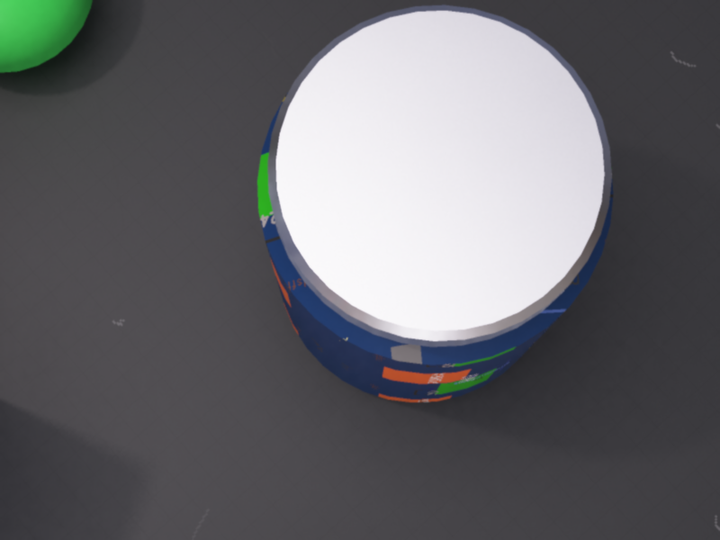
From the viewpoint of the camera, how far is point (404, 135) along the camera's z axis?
0.343 metres

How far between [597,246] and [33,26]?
17.9 cm

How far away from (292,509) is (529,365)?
0.270 ft

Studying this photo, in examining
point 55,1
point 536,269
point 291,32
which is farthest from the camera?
point 291,32

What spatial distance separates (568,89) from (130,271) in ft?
0.572

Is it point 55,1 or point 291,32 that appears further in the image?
point 291,32

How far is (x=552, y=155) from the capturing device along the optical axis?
1.122ft

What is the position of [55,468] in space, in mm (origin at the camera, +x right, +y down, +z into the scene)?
(-90, 59, 459)

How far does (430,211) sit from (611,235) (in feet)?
0.476

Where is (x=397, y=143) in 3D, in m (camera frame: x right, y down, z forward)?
(0.008, -0.028, 0.342)

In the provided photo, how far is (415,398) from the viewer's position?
1.451ft

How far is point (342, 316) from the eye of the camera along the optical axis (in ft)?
1.140

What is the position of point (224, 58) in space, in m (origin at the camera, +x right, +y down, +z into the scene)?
(-0.042, -0.065, 0.480)

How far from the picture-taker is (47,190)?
1.551 ft

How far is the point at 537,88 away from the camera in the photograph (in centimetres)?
34.4

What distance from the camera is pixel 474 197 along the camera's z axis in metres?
0.340

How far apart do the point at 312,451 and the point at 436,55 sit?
0.512ft

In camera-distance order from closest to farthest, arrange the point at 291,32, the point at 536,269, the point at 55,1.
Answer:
the point at 536,269 < the point at 55,1 < the point at 291,32

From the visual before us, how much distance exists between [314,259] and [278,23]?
6.42 inches

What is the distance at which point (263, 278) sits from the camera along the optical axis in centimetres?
46.9

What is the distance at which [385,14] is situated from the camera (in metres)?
0.349
